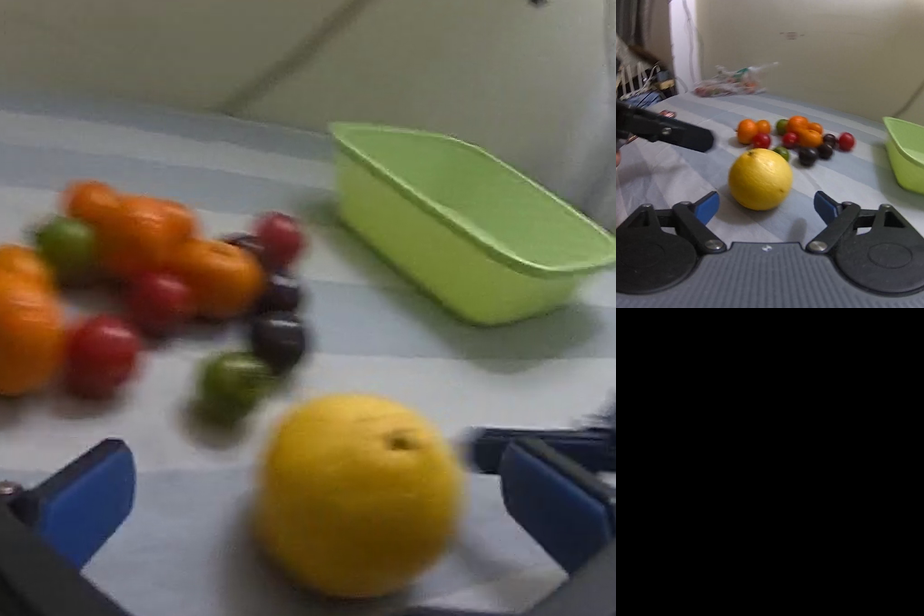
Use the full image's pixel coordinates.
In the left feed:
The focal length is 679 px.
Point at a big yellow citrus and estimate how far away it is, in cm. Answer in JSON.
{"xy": [358, 495], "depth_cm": 18.1}
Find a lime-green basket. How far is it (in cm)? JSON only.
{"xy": [458, 250], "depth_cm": 34.8}
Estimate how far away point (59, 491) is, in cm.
11.0
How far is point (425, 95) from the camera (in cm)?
63.3
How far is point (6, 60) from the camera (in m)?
0.439
